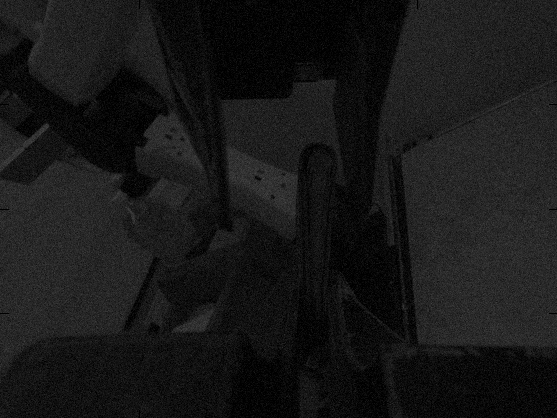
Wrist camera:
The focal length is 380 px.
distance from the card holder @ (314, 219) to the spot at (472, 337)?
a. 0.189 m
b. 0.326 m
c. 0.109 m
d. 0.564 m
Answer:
b.
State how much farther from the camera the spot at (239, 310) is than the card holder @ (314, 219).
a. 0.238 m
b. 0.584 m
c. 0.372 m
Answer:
c.
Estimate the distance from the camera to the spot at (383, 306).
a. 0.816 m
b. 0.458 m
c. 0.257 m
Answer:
b.
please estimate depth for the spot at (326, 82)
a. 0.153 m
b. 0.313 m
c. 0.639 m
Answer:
c.
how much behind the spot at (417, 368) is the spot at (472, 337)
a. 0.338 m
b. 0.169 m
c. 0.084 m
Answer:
a.
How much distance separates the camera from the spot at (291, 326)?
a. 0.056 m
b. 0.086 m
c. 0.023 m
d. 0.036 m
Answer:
b.
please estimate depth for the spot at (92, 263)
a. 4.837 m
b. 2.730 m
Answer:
b.
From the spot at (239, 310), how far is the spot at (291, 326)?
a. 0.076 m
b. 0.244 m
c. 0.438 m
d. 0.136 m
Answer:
c.
